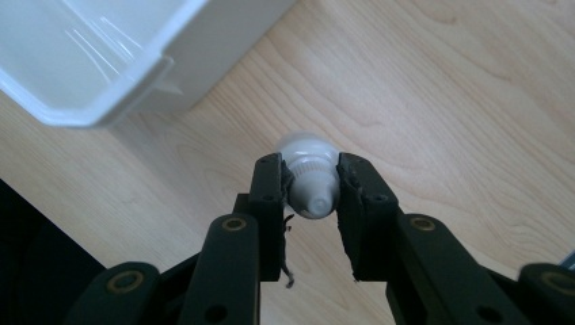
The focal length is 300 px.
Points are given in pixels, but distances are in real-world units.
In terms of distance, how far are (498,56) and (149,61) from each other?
9.80 inches

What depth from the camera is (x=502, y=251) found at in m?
0.25

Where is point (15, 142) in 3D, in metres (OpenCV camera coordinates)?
(-0.222, -0.016, 0.240)

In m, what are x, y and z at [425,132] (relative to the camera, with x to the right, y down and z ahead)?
(0.110, -0.024, 0.235)

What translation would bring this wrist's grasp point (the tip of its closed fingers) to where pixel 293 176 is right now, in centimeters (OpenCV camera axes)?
(-0.6, -0.1, -0.6)

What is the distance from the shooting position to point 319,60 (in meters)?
0.23

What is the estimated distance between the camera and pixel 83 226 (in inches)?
9.78

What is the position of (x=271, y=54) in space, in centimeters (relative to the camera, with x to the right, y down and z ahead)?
(-1.2, -8.3, 22.8)

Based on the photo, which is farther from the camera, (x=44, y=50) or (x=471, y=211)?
(x=471, y=211)

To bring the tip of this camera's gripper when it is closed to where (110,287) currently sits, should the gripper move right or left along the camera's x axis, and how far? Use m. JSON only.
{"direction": "left", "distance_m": 0.042}

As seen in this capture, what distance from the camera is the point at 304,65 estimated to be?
22.9 cm

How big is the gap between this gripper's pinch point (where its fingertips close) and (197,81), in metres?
0.12

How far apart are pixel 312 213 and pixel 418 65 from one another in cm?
18.6

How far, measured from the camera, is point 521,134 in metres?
0.23

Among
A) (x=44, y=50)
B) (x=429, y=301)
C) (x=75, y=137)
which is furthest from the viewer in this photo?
(x=75, y=137)

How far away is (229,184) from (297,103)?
0.09 meters

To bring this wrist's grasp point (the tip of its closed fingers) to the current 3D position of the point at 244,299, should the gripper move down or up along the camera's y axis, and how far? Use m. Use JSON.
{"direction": "down", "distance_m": 0.017}

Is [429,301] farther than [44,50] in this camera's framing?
No

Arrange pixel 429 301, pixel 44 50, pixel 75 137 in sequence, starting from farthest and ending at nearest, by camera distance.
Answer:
pixel 75 137, pixel 44 50, pixel 429 301

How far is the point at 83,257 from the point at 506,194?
36.6 cm

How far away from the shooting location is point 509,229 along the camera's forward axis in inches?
9.65

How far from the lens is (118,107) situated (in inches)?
4.56

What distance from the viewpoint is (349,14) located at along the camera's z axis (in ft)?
0.73

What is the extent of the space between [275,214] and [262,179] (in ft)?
0.05

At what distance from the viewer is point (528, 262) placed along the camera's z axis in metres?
0.25

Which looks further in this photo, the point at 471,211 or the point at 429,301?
the point at 471,211

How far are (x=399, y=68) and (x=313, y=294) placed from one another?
0.656 ft
